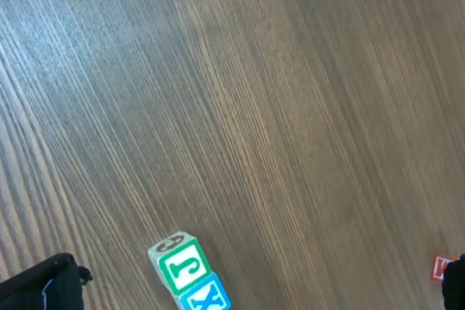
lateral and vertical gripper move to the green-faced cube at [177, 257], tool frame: 6cm to the left, 11cm down
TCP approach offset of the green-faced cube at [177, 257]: 13cm
